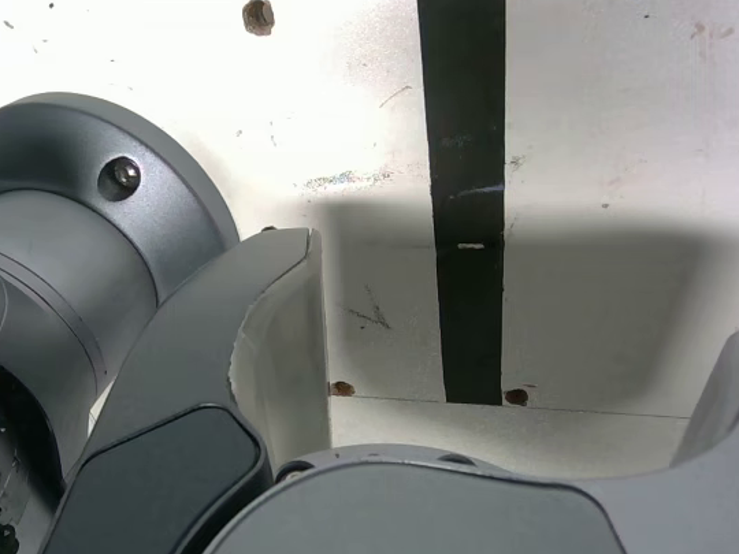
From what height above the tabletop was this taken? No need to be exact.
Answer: 14 cm.
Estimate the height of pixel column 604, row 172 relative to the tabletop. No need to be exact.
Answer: 0 cm.
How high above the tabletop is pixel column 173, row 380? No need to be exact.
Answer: 10 cm.
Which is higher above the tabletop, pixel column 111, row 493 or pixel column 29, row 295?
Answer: Pixel column 111, row 493.
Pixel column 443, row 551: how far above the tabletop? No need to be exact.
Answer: 12 cm.
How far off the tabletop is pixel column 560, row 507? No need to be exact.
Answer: 11 cm.
